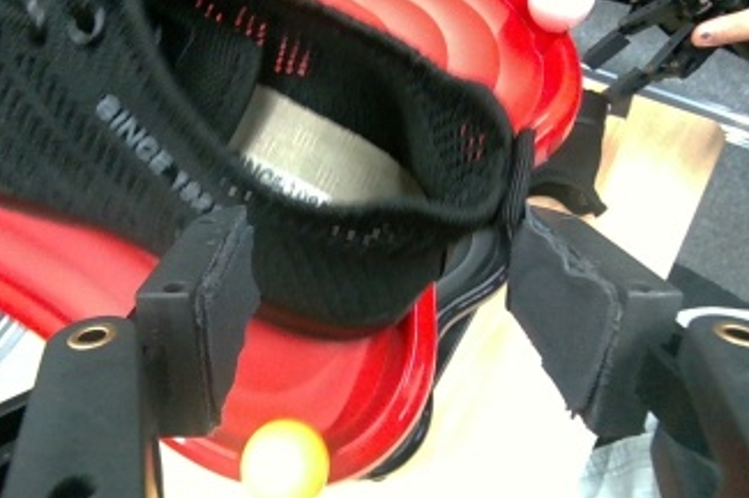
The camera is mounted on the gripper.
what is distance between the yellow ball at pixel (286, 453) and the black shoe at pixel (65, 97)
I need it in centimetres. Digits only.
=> 15.8
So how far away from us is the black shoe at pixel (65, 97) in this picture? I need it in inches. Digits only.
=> 7.6
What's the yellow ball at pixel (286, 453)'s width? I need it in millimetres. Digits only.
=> 29
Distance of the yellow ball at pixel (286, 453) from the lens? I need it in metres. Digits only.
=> 0.165
